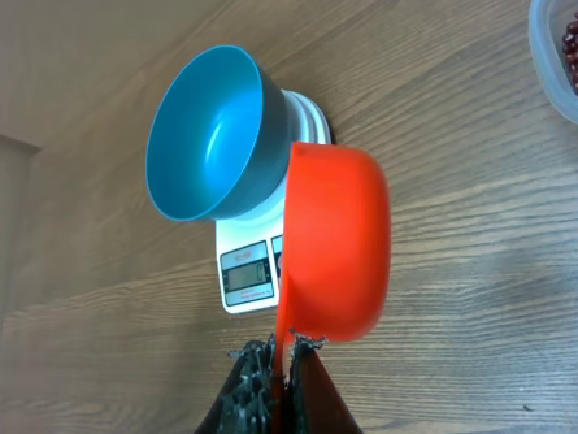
Question: Report the depth value at the surface at (52, 316). (Unit: mm) No need to be exact. Number only.
Answer: 735

Question: From this vantage point, how far off is the surface at (235, 185) (mm)? No need to be exact. Number only.
Answer: 335

Question: Am I right that the surface at (385, 412) is closer to the camera than the surface at (382, 5), or not?
Answer: yes

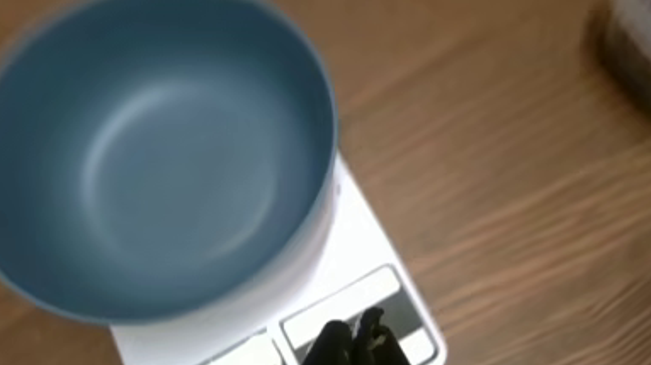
Question: Report the depth value at the surface at (186, 184). (Unit: mm) No need to be exact. Number only.
Answer: 307

Question: From this vantage point, how far off is the surface at (471, 180) (mm)? No need to be exact. Number only.
Answer: 340

Question: Am I right that the surface at (12, 243) is closer to the camera than the surface at (622, 320), or not?
Answer: yes

